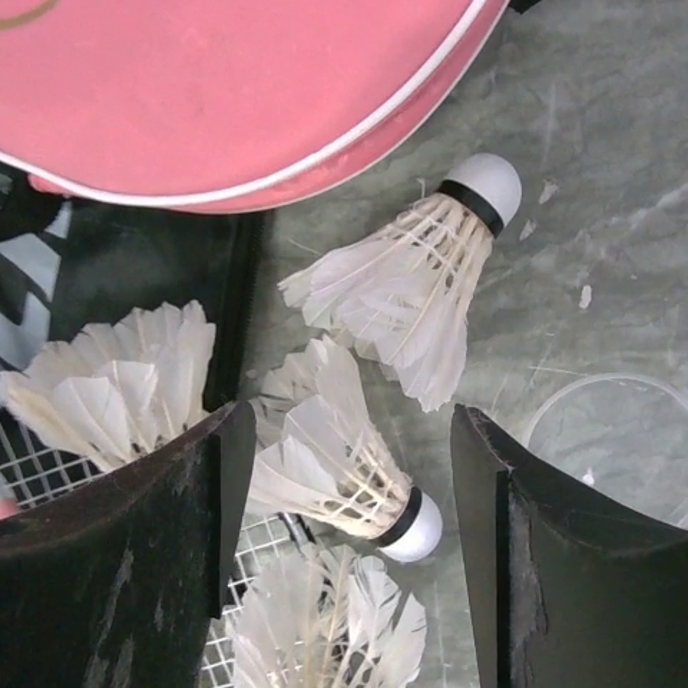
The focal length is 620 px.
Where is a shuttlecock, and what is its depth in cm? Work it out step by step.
Position in the image: (105, 393)
Edge pixels: (31, 429), (213, 345)
Span in pixels = √((213 - 31)² + (429 - 345)²) = 200 px
Physical span ≈ 5.9 cm
Distance from the camera = focal length × physical span / span in pixels = 620 × 5.9 / 200 = 18.3 cm
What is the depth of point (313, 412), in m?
0.190
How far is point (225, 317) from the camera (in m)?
0.234
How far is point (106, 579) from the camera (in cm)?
6.9
